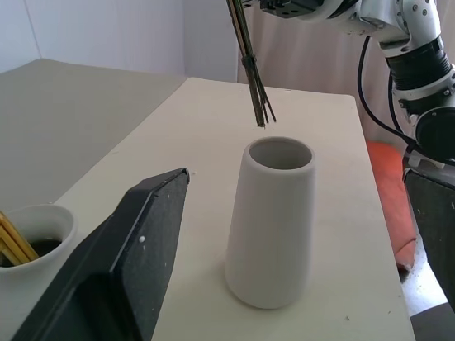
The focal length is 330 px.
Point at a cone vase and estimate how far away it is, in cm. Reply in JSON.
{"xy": [271, 221], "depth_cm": 24.5}
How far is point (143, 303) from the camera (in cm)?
6.7
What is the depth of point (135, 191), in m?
0.08
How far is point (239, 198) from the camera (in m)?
0.26
